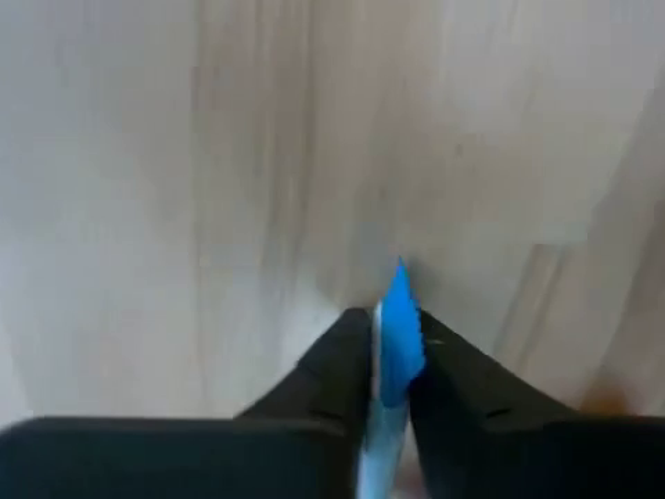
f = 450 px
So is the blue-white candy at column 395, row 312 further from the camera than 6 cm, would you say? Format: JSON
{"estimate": true}
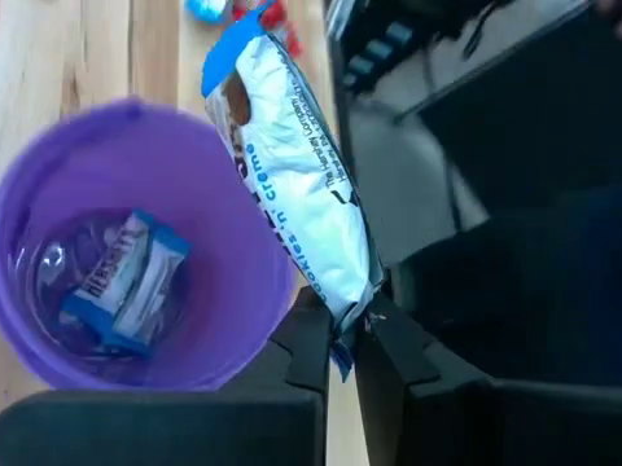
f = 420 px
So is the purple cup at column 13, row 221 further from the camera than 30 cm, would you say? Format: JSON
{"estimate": false}
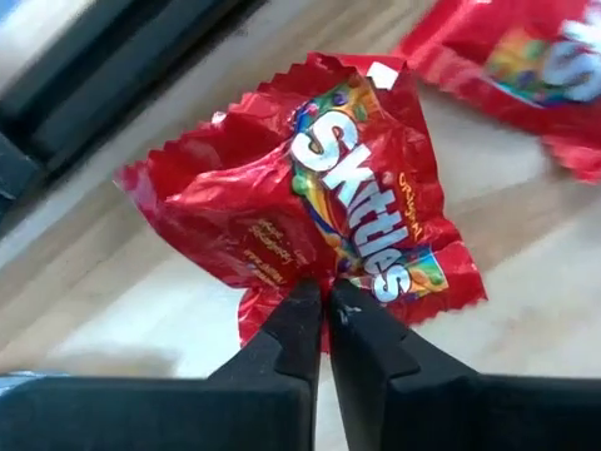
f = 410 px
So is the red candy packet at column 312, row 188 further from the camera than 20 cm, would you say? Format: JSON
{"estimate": false}
